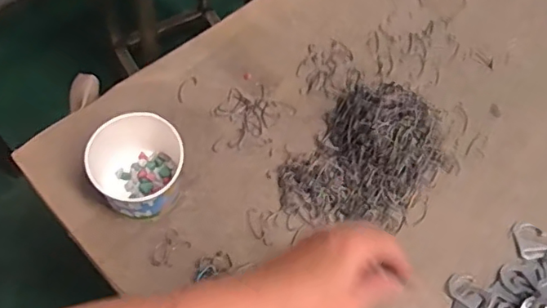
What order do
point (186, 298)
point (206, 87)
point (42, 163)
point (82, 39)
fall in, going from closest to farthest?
point (186, 298), point (42, 163), point (206, 87), point (82, 39)

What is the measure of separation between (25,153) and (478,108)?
529mm

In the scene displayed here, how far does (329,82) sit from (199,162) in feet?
0.620

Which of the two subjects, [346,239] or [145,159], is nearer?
[346,239]

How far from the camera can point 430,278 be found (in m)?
0.578

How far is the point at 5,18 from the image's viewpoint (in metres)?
1.555

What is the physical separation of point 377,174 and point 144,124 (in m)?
0.256

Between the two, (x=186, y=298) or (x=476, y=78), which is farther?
(x=476, y=78)

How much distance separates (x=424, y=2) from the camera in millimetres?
757

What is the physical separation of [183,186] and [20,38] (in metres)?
1.247

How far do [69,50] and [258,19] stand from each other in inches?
44.86

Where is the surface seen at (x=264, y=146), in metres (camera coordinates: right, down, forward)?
(-0.011, -0.008, 0.639)

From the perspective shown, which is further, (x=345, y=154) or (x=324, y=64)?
(x=324, y=64)

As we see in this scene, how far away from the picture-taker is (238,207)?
601 millimetres

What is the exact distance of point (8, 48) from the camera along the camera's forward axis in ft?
5.298

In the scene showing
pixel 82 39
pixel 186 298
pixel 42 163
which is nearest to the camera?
pixel 186 298

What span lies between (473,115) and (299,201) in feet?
0.814

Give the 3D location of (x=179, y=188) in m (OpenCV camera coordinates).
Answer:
(-0.102, 0.037, 0.603)

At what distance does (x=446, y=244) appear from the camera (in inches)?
23.55

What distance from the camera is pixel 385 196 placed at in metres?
0.612

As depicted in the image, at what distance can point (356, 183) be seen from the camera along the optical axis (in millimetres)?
615

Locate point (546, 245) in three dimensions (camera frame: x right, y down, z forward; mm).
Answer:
(292, 98, 597)

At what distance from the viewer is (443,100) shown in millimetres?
685
